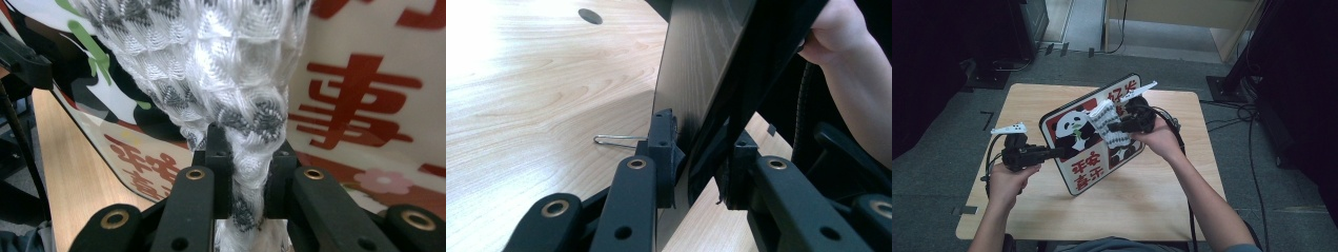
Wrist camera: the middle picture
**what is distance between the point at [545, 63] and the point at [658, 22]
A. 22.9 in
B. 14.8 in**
B

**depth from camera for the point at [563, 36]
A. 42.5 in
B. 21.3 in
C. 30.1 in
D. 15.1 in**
D

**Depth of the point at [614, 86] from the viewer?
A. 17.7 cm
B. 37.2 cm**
B

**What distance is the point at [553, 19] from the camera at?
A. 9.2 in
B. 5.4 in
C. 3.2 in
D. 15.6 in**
D

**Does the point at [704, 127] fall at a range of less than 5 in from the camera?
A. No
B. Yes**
B

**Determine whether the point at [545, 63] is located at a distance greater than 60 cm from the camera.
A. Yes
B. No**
B

